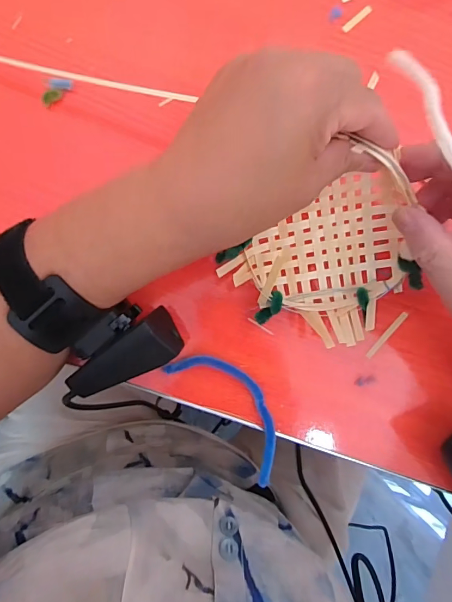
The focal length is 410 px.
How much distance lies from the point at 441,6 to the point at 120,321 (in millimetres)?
311

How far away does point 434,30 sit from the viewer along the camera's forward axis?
0.292 metres

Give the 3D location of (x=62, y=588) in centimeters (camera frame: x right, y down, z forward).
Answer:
(-7.4, 13.1, 18.8)

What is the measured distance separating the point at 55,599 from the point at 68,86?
29.6cm

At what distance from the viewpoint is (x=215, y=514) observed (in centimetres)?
26.4

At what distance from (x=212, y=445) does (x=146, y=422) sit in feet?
0.248

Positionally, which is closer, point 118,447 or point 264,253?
point 264,253

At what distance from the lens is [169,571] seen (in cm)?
22.4

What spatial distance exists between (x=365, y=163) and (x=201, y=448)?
331 millimetres

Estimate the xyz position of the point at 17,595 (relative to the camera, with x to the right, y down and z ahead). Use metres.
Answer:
(-0.091, 0.128, 0.180)

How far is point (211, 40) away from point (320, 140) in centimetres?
17.4

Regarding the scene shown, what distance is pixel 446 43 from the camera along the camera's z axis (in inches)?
11.51

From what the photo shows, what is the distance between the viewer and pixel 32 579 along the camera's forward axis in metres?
0.188

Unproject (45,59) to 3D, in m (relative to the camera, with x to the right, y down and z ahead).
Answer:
(-0.123, -0.166, 0.282)

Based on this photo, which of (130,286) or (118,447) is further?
(118,447)

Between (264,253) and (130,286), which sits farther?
(264,253)

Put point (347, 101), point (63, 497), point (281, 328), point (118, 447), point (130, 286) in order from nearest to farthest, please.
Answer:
point (347, 101) → point (130, 286) → point (281, 328) → point (63, 497) → point (118, 447)

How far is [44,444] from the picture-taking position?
0.461 m

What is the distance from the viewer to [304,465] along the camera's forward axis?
1.609 feet

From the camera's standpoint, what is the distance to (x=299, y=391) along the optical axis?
28.8 cm

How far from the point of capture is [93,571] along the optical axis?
20.2 cm

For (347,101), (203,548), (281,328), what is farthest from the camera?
(281,328)

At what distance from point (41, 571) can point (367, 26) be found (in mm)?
383
